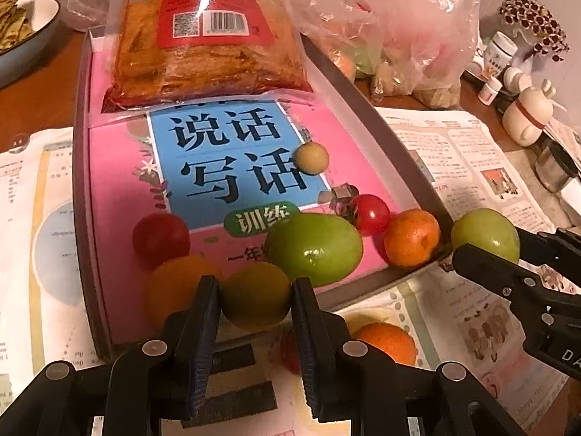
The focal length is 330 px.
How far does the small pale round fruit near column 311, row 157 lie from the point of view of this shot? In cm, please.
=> 22.3 cm
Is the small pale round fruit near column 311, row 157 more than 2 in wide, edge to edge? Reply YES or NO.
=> NO
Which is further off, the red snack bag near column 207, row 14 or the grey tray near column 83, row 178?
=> the red snack bag
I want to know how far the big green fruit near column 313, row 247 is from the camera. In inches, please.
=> 6.1 in
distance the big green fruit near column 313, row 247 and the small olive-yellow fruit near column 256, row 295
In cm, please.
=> 5.3 cm
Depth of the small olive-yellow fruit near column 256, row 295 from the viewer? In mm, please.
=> 111 mm
